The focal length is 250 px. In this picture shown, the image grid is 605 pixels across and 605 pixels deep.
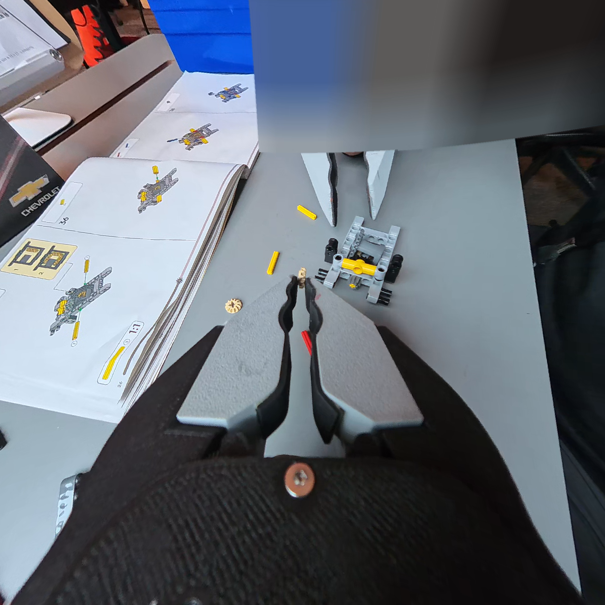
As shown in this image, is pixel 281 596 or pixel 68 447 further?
pixel 68 447

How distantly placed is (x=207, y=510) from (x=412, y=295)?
18.5 cm

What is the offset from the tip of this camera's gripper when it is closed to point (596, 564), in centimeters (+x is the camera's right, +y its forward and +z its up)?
(22.3, 4.0, -21.3)

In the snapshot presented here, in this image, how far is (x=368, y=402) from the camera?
6.9 centimetres

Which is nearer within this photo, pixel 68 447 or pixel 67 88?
pixel 68 447

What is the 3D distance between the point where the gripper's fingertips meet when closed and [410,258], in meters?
0.111

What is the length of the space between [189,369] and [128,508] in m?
0.036

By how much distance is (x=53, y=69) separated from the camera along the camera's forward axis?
0.325 metres

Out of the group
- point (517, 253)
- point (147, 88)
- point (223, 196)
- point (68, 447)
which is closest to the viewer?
point (68, 447)

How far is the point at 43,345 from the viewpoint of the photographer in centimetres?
19.3

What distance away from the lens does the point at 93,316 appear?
0.201m

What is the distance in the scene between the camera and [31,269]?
9.18 inches

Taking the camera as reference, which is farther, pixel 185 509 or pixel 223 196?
pixel 223 196

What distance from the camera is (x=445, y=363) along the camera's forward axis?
0.167 metres

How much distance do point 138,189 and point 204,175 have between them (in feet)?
0.246

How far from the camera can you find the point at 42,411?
170 millimetres

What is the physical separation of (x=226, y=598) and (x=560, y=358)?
278 mm

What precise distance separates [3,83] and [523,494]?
23.09 inches

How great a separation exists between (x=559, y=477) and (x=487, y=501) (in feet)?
0.449

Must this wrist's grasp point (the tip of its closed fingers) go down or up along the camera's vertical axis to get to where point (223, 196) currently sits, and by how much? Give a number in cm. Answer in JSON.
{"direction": "up", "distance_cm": 8.7}

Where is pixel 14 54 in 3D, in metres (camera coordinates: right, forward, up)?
(-0.343, 0.302, 0.295)

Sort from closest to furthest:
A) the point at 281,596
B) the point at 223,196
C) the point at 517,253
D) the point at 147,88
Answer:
the point at 281,596
the point at 517,253
the point at 223,196
the point at 147,88

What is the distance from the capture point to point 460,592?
0.124 ft

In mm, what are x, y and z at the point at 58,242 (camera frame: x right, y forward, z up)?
(-237, 247, 58)

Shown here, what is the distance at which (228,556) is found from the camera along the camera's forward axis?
4.1cm

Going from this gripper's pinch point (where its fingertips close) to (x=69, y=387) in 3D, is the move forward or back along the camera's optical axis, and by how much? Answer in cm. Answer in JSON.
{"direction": "forward", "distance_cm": 2.2}

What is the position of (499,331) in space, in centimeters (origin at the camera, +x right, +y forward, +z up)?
(13.5, 17.5, -2.0)
